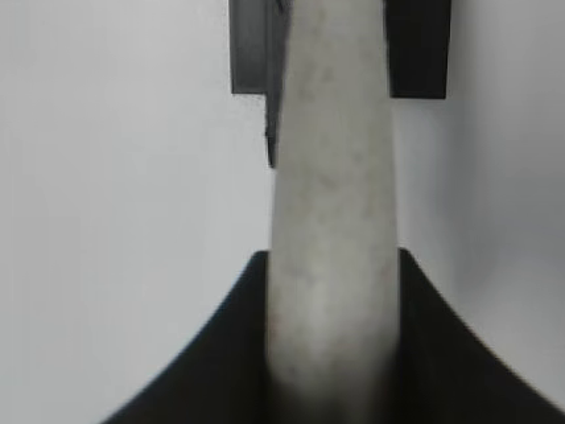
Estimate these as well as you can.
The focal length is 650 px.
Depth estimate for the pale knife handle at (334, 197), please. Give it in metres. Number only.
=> 0.095
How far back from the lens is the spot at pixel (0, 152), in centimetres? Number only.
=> 25.8
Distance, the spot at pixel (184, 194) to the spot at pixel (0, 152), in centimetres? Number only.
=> 7.1
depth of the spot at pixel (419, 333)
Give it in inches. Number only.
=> 3.5
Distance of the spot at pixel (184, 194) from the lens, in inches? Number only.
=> 10.1
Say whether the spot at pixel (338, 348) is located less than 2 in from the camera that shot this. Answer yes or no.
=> no
